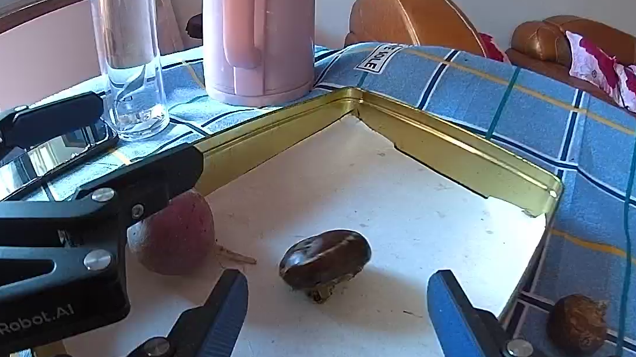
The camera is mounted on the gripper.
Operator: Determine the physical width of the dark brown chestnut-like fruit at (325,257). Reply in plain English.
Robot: The real width of the dark brown chestnut-like fruit at (325,257) is roughly 2.7 centimetres.
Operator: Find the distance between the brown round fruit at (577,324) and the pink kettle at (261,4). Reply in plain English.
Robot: Taking depth into account, the brown round fruit at (577,324) and the pink kettle at (261,4) are 35.0 centimetres apart.
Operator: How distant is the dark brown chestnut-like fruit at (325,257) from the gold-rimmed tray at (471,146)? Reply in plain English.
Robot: Taking depth into account, the gold-rimmed tray at (471,146) and the dark brown chestnut-like fruit at (325,257) are 15.2 centimetres apart.
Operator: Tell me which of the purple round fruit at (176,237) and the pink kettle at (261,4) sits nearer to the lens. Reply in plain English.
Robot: The nearer to the camera, of the purple round fruit at (176,237) and the pink kettle at (261,4), is the purple round fruit.
